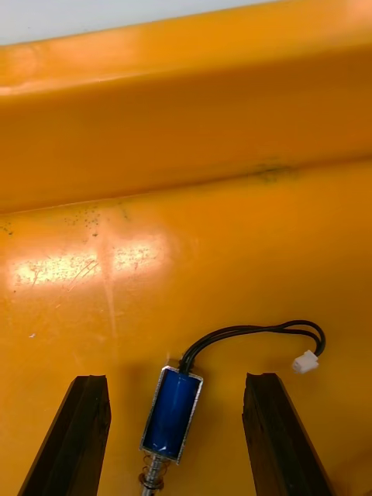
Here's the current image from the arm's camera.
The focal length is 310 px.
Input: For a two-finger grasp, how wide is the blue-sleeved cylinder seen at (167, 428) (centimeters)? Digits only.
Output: 1.4
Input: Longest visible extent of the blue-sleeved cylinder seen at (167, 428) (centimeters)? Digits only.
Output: 2.8
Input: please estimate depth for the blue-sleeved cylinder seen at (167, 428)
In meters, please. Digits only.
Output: 0.105
